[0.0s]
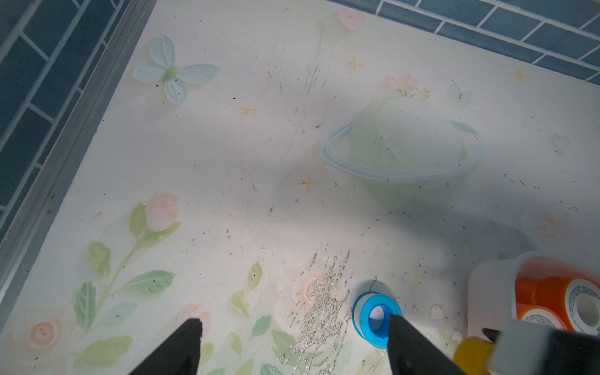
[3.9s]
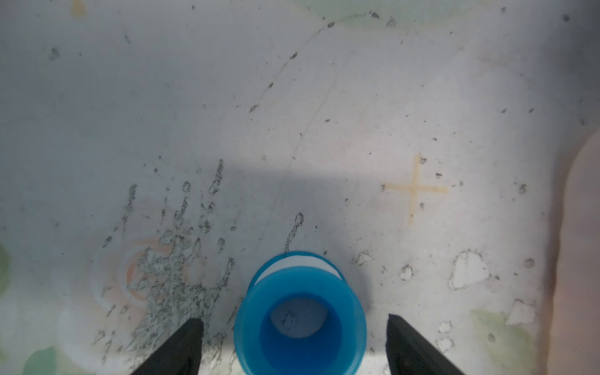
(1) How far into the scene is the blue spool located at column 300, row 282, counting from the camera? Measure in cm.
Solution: The depth is 8.5 centimetres.
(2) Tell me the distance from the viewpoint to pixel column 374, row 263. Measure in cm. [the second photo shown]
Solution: 10.6 centimetres from the camera.
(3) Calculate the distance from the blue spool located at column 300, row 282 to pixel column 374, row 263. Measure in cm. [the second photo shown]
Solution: I'd say 4.4 centimetres.
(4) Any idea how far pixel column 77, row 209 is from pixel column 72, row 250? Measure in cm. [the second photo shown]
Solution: That's roughly 1.9 centimetres.
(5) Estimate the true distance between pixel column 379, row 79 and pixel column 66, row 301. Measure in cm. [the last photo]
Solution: Around 18.6 centimetres, point to point.
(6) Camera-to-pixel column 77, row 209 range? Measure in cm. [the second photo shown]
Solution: About 10.3 centimetres from the camera.
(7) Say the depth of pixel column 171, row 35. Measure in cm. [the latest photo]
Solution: That's 10.0 centimetres.
